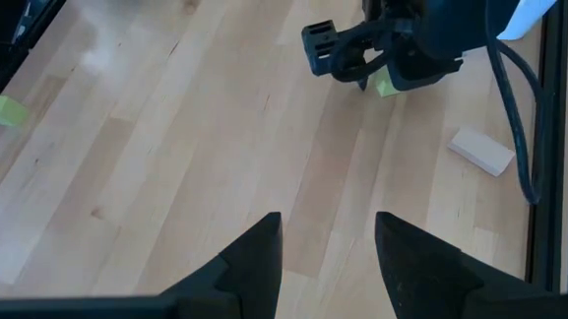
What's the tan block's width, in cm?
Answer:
3.6
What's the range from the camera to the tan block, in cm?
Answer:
34.9
